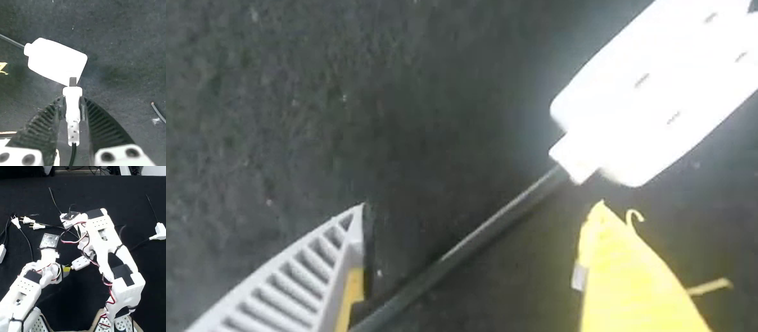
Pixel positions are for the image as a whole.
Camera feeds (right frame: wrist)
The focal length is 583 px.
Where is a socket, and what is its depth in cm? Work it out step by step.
Pixel: (672, 79)
Endpoints: (614, 37), (704, 136)
Size in pixels = √((704 − 614)² + (136 − 37)²) = 134 px
Actual size ≈ 3.2 cm
Distance from the camera = focal length × actual size ÷ size in pixels = 583 × 3.2 ÷ 134 = 13.9 cm
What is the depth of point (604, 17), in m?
0.156
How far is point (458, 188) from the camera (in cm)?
15.0
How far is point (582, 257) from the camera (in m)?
0.112
